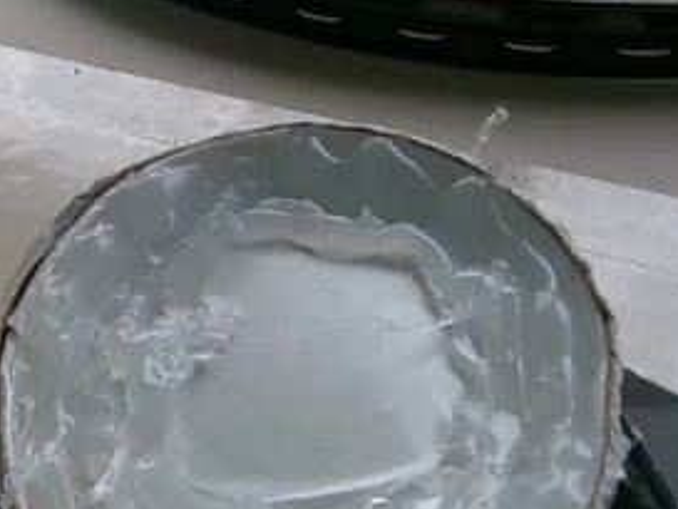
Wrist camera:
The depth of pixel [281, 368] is 3.1 inches.
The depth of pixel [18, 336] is 2.9 inches.
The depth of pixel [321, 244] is 3.3 inches.
